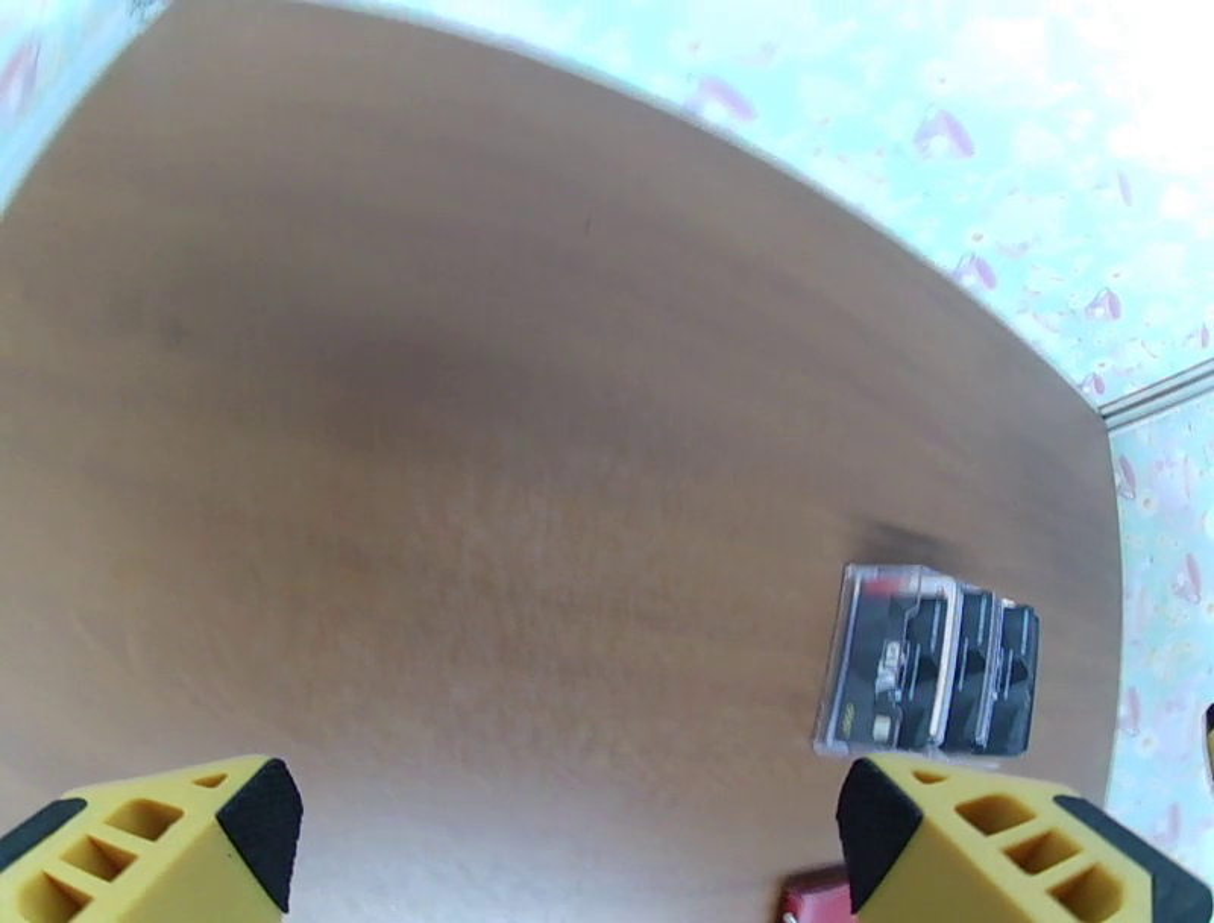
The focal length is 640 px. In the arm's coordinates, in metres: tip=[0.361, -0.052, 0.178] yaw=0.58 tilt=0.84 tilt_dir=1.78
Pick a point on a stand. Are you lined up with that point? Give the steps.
Stand: pixel (871, 670)
Where the gripper would land if it went straight down: (429, 708)
Gap right in the picture ≈ 0.231 m
Gap up in the picture ≈ 0.008 m
Picture right, in the arm's axes = (cos(yaw), sin(yaw)) = (cos(0.58), sin(0.58)) = (0.836, 0.548)
Picture up, in the arm's axes = (-sin(yaw), cos(yaw)) = (-0.548, 0.836)
Move = gap right · picture right + gap up · picture up = 0.231 · (0.836, 0.548) + 0.008 · (-0.548, 0.836) = (0.189, 0.133) m
Target = tip + move = (0.361, -0.052) + (0.189, 0.133) = (0.550, 0.081) m
Length of the move = √(0.189² + 0.133²) = 0.231 m
Lined up (within 0.02 m)? 0.231 ≥ 0.02, so no
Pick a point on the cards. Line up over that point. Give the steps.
Cards: pixel (971, 674)
Where the gripper would land if it went straight down: (429, 708)
Gap right in the picture ≈ 0.276 m
Gap up in the picture ≈ -0.003 m
Picture right, in the arm's axes = (cos(yaw), sin(yaw)) = (cos(0.58), sin(0.58)) = (0.836, 0.548)
Picture up, in the arm's axes = (-sin(yaw), cos(yaw)) = (-0.548, 0.836)
Move = gap right · picture right + gap up · picture up = 0.276 · (0.836, 0.548) + (-0.003) · (-0.548, 0.836) = (0.232, 0.149) m
Target = tip + move = (0.361, -0.052) + (0.232, 0.149) = (0.593, 0.097) m
Length of the move = √(0.232² + 0.149²) = 0.276 m
Already lined up (within 0.02 m)? 0.276 ≥ 0.02, so no
